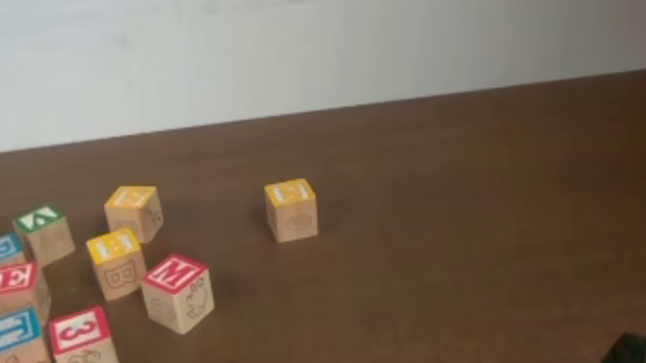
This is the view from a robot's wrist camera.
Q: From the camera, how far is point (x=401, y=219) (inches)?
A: ~17.9in
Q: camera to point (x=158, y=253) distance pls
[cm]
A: ~42.8cm
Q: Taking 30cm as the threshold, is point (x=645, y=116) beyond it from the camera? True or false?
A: True
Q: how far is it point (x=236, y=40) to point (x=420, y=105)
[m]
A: ~0.194m
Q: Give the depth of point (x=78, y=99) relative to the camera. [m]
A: ~0.585m
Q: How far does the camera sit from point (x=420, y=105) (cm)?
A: ~63.5cm
